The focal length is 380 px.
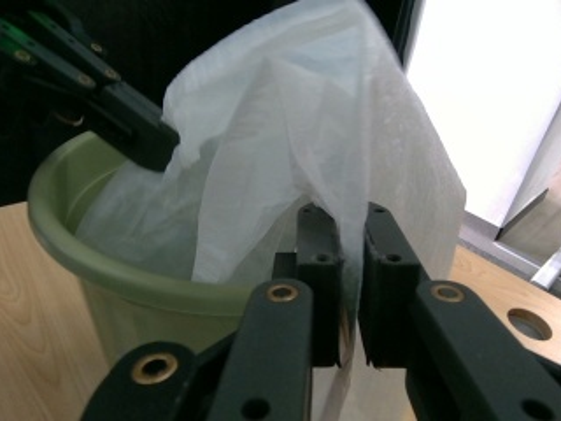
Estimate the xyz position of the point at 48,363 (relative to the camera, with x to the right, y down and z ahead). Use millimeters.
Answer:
(-194, 129, 332)

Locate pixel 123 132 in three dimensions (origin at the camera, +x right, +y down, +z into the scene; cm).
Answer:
(-7.1, -3.6, 17.8)

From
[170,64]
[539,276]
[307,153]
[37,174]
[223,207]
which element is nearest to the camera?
[307,153]

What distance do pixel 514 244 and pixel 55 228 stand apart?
6.455 feet

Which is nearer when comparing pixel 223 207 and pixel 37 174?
pixel 223 207

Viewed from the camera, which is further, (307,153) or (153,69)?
(153,69)

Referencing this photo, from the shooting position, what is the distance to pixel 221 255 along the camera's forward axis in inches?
5.57

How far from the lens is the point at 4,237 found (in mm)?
465

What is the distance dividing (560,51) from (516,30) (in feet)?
0.59

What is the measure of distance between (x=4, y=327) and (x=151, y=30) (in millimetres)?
1063

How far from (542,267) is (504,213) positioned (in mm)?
290

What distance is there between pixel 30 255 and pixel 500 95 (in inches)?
67.46

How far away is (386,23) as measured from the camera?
1434 millimetres

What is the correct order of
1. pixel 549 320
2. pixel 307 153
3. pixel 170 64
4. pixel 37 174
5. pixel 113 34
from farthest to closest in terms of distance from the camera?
pixel 170 64, pixel 113 34, pixel 549 320, pixel 37 174, pixel 307 153

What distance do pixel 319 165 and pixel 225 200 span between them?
0.05m

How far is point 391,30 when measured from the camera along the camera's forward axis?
1449 millimetres

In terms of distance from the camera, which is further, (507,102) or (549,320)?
(507,102)

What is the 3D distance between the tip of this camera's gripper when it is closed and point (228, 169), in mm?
45

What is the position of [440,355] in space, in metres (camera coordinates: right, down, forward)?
(0.024, 0.022, 0.056)

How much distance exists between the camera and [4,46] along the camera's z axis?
15.9 cm

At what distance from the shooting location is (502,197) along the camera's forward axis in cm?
168.2

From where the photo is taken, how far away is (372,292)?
76mm

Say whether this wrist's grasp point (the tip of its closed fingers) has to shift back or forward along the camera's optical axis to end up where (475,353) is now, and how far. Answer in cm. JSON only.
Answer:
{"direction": "back", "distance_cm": 6.0}

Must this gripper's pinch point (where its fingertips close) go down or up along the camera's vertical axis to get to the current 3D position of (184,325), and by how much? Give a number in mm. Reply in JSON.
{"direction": "down", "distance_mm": 39}

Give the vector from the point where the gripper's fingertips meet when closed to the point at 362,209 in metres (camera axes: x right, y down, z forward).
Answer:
(0.003, -0.007, -0.020)

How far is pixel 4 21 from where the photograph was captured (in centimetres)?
16.8

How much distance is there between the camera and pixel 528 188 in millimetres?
1757
